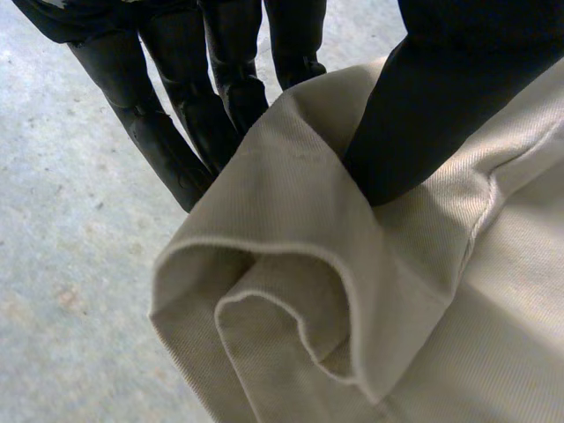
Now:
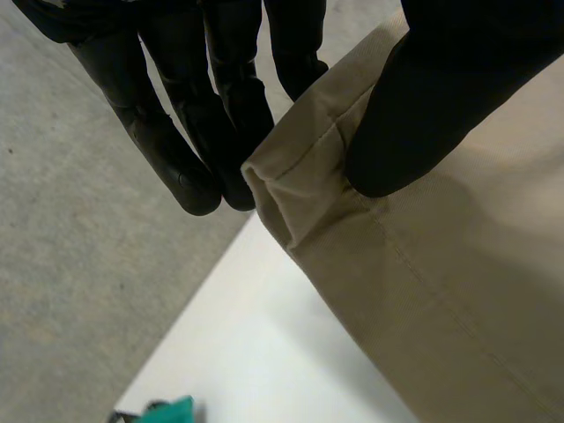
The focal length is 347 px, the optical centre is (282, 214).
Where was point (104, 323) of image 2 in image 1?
out of view
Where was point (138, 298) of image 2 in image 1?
out of view
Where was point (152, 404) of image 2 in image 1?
out of view
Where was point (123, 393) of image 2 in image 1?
out of view
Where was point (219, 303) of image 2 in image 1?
out of view
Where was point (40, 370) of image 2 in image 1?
out of view
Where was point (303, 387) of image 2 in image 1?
out of view
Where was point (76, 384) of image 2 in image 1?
out of view
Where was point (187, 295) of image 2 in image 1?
out of view
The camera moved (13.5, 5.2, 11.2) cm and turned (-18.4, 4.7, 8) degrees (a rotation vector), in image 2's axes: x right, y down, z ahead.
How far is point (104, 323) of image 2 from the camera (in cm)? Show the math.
Same point in image 1: out of view, so can't triangulate
Estimated depth: about 50.6 cm
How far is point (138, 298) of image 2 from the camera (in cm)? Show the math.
Same point in image 1: out of view, so can't triangulate
Estimated depth: about 52.5 cm
